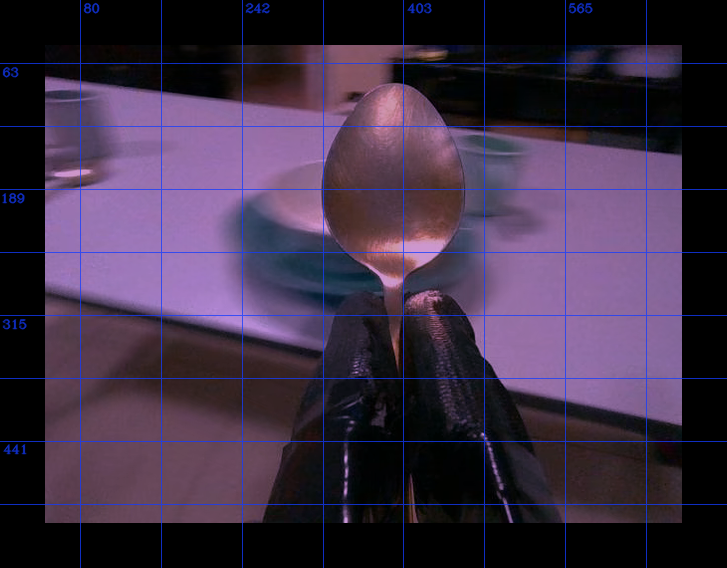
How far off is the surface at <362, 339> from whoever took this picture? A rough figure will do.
7 centimetres
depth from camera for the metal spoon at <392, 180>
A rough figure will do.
12 centimetres
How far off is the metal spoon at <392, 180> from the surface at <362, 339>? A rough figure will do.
6 centimetres
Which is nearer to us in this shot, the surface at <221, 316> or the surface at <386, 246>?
the surface at <386, 246>
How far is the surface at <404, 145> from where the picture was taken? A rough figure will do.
11 centimetres
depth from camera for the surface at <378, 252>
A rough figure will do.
12 centimetres
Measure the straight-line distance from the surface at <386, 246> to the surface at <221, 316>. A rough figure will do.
20 centimetres
